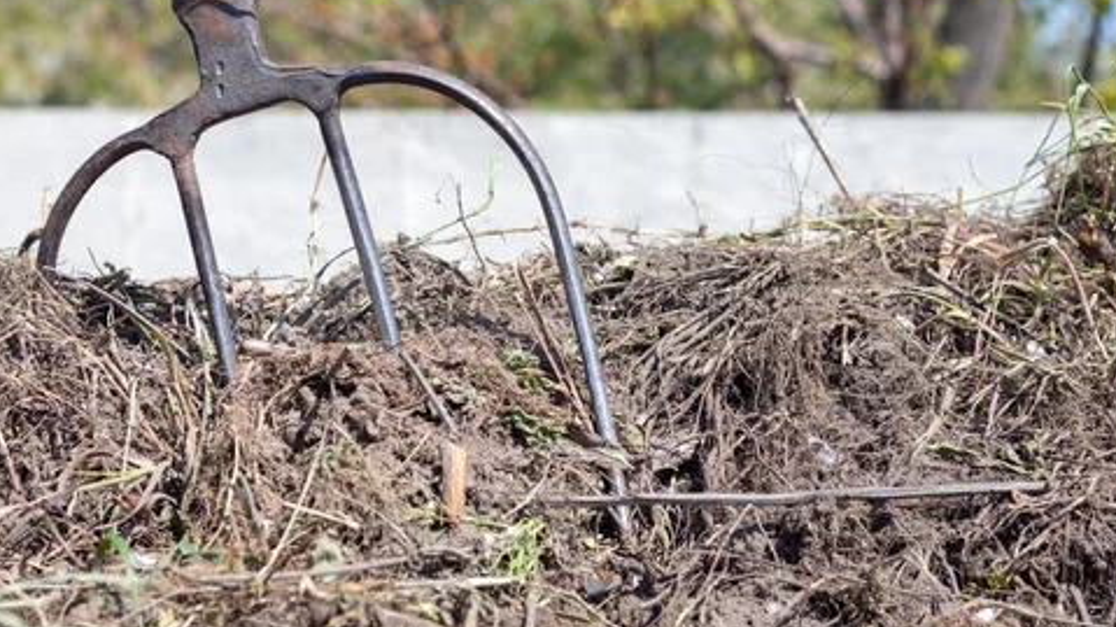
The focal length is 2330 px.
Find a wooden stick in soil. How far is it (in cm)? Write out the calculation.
Location: (804, 495)
Opposite edges: (544, 499), (1047, 485)
Apparent size = √((1047 - 544)² + (499 - 485)²) = 503 px
True size ≈ 20.0 cm
Depth = focal length · true size / apparent size = 2330 · 20.0 / 503 = 92.6 cm
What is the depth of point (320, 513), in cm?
90.9
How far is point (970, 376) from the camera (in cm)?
100.2
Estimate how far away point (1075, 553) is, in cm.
93.3
